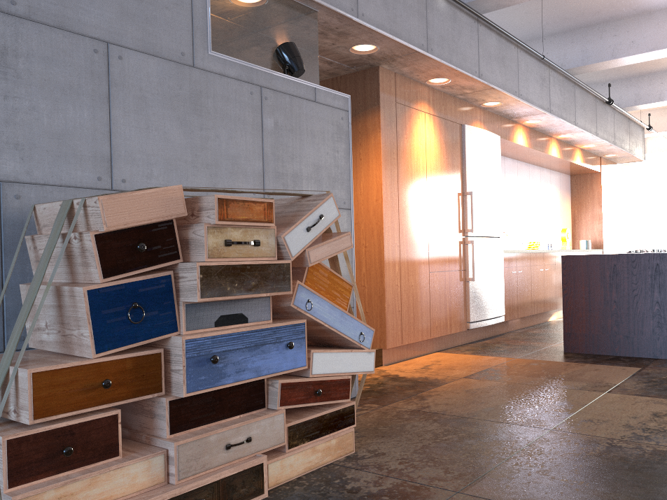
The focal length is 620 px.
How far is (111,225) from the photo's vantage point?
2.15 metres

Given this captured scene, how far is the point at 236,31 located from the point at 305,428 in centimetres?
236

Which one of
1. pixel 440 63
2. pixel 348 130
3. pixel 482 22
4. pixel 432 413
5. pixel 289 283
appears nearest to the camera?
pixel 289 283

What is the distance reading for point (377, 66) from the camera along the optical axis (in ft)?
18.4

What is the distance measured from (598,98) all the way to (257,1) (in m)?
7.10

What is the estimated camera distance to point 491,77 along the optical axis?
6329 mm

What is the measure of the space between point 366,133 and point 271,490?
3760 mm

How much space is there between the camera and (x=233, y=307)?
2.59 m

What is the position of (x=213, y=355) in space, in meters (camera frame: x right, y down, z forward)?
(-0.47, 0.41, 2.42)

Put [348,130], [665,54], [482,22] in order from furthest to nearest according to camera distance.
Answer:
[665,54] > [482,22] > [348,130]

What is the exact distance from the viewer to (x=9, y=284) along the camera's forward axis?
2.58 meters

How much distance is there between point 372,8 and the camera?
15.4 feet

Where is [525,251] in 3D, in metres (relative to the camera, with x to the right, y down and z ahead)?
(2.55, 0.02, 8.17)

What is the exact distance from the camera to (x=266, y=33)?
3949mm

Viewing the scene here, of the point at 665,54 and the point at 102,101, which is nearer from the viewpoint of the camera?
the point at 102,101

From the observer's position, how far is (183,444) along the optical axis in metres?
2.29

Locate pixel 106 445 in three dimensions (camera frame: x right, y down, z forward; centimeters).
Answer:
(-78, 68, 214)

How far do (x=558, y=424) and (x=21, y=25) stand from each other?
3.34m

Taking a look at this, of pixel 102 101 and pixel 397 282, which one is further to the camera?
pixel 397 282

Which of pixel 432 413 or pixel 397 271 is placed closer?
pixel 432 413

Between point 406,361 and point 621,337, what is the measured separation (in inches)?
79.6

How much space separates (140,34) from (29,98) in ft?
2.27

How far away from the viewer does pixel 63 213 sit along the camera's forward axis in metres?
2.21
